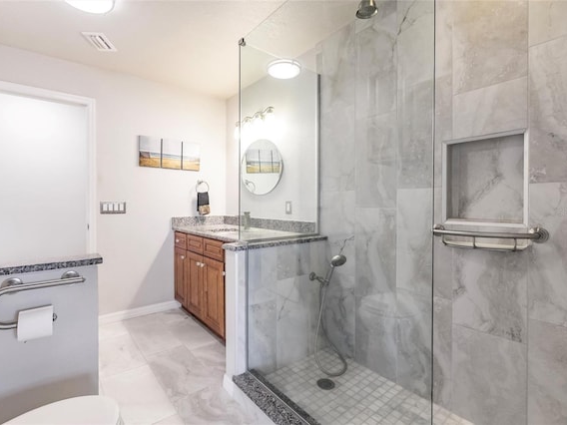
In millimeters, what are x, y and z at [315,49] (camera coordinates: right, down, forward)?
(239, -1217, 2220)

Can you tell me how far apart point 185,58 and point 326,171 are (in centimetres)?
164

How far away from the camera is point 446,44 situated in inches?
62.3

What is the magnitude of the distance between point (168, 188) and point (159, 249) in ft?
2.23

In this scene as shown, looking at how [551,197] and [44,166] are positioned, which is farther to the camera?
[44,166]

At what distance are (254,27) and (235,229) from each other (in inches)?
71.6

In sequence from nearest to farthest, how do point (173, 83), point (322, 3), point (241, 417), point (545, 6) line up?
point (545, 6)
point (241, 417)
point (322, 3)
point (173, 83)

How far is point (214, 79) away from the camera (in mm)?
3008

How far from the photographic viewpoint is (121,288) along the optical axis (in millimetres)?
2936

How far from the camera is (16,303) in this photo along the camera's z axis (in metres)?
1.28

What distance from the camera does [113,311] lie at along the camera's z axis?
2889 millimetres

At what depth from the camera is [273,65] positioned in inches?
91.7

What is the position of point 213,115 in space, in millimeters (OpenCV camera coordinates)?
(-842, -1158, 3503)

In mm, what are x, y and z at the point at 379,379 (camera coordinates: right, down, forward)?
(570, 995, 1783)

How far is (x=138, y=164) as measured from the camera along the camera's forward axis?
3014mm

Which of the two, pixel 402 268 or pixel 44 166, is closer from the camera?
pixel 402 268

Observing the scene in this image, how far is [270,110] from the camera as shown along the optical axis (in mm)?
2429

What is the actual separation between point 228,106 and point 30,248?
2.80m

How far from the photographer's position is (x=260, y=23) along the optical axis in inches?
82.6

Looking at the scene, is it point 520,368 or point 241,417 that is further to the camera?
point 241,417

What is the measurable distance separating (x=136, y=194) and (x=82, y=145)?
131cm

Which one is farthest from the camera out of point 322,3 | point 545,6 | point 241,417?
point 322,3

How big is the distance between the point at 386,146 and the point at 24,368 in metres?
2.18
